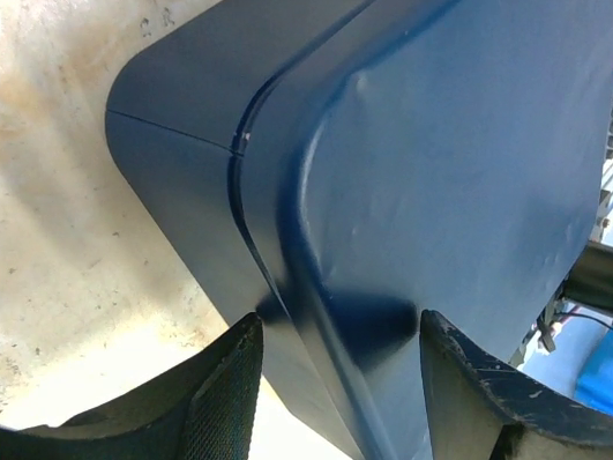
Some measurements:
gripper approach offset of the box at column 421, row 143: 13 millimetres
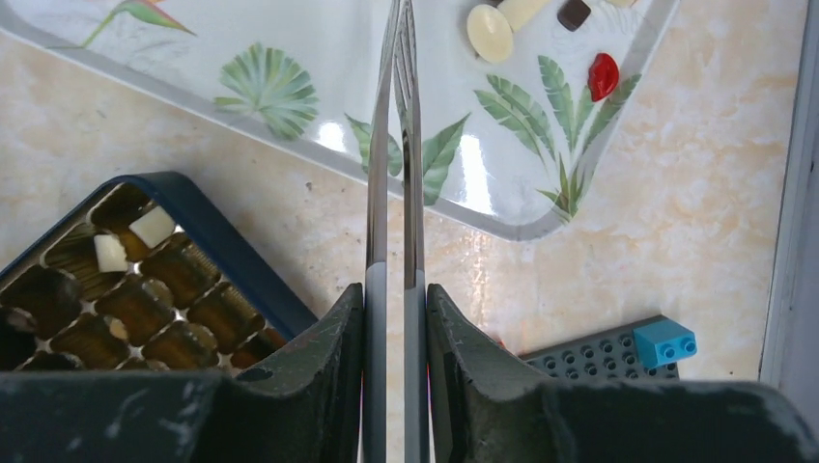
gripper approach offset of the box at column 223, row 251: 91 millimetres
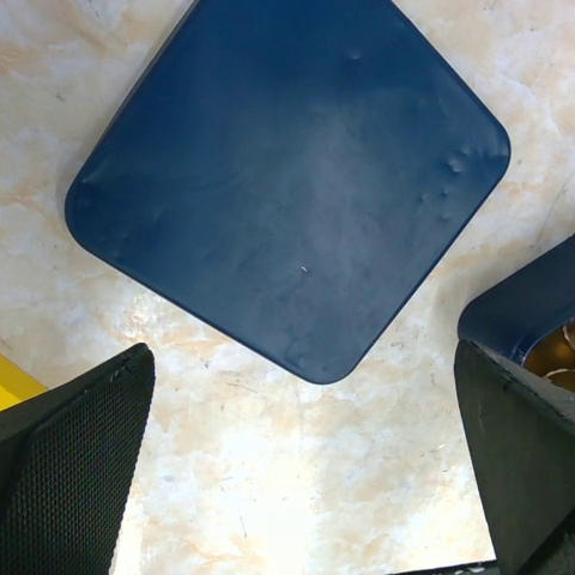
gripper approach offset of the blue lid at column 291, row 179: 133 millimetres
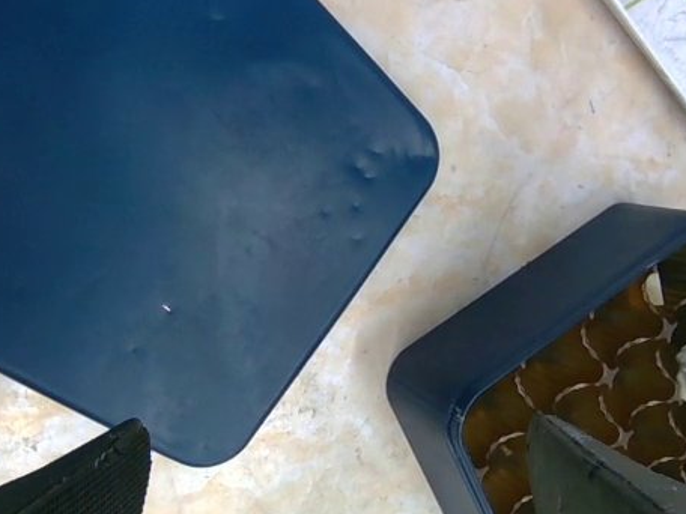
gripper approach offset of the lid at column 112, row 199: 116 millimetres
